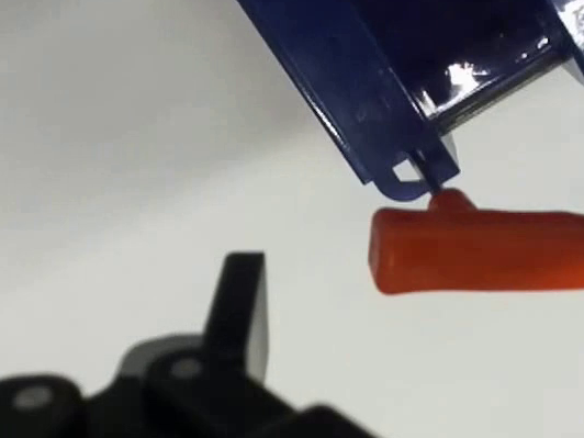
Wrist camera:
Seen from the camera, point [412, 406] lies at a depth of 14.5in.
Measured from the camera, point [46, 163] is 14.3in away.
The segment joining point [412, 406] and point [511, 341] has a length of 2.2in.
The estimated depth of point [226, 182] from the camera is 13.8in.
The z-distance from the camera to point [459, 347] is 14.0in.
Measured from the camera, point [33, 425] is 4.0in away.
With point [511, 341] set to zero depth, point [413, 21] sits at -2.2in.
